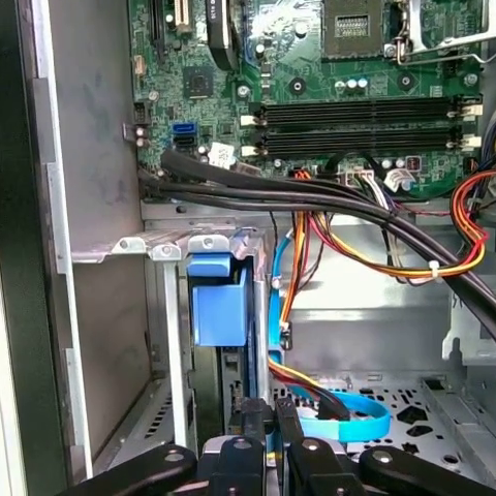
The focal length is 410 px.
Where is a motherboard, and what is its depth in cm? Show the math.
Position in the image: (270, 87)
Edge pixels: (134, 99), (479, 99)
Apparent size = 479 − 134 = 345 px
Physical size ≈ 24.1 cm
Depth = focal length × physical size ÷ apparent size = 410 × 24.1 ÷ 345 = 28.6 cm
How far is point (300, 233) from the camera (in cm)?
24.8
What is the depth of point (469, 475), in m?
0.220
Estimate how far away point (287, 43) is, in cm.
28.7
